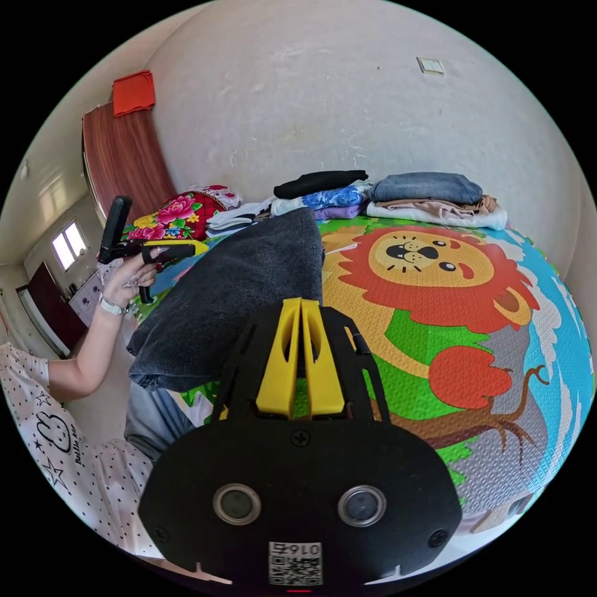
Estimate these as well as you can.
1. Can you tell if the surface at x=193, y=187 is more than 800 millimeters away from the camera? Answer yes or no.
yes
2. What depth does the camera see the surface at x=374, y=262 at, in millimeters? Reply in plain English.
Looking through the camera, the surface at x=374, y=262 is about 377 millimeters away.
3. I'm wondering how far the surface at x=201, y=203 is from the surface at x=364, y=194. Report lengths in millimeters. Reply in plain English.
The Euclidean distance from the surface at x=364, y=194 to the surface at x=201, y=203 measures 1177 millimeters.
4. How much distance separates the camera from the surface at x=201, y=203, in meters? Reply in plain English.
The camera is separated from the surface at x=201, y=203 by 1.094 meters.
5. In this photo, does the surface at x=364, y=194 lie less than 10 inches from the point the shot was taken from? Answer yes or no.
no
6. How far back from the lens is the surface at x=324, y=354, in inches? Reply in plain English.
The camera is separated from the surface at x=324, y=354 by 3.1 inches.
